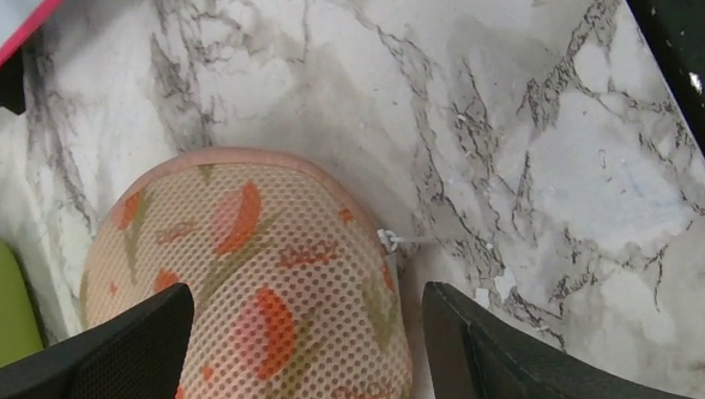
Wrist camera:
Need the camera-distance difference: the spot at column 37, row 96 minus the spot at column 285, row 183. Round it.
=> Depth-wise, the spot at column 37, row 96 exceeds the spot at column 285, row 183 by 0.17 m.
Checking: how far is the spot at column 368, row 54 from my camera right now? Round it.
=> The distance from the camera to the spot at column 368, row 54 comes out to 0.23 m.
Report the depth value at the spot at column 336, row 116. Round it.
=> From the lens, the spot at column 336, row 116 is about 0.23 m away.
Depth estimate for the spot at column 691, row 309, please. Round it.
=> The depth at the spot at column 691, row 309 is 0.17 m.
